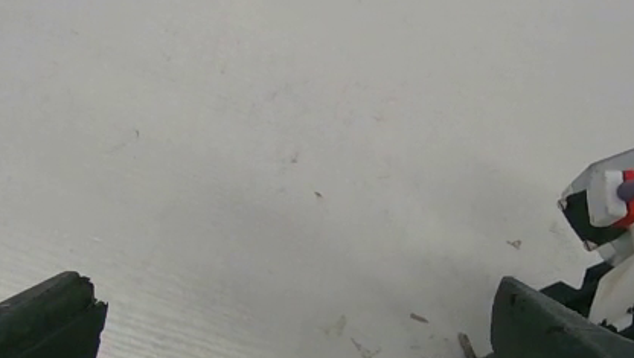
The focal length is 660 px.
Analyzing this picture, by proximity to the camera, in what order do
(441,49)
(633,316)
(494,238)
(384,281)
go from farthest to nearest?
(441,49) → (494,238) → (384,281) → (633,316)

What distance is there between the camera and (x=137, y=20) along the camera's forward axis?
415 mm

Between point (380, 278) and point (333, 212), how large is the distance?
0.163ft

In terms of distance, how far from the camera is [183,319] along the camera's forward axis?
1.178ft

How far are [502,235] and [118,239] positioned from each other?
0.248 meters

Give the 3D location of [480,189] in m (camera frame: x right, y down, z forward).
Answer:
(0.112, 0.008, 0.451)

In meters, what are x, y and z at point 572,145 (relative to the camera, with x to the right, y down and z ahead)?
(0.189, -0.024, 0.490)

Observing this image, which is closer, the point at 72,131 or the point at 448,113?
the point at 72,131

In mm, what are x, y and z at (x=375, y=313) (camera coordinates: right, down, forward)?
(35, 81, 396)

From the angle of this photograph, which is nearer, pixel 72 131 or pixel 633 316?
pixel 633 316

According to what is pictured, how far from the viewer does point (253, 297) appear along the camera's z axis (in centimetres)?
37.6

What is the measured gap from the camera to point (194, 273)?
370mm

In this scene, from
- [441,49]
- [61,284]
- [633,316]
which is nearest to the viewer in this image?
[61,284]

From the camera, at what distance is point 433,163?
446 mm

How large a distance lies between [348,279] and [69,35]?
22.3 centimetres

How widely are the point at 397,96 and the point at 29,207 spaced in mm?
245

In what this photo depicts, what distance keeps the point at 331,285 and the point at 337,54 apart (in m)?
0.160

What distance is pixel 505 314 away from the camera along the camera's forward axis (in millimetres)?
136

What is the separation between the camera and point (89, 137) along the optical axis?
379mm

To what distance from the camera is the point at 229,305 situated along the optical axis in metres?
0.369

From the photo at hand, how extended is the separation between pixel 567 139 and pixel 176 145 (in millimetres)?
287

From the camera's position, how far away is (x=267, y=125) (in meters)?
0.418

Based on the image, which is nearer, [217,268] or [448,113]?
[217,268]
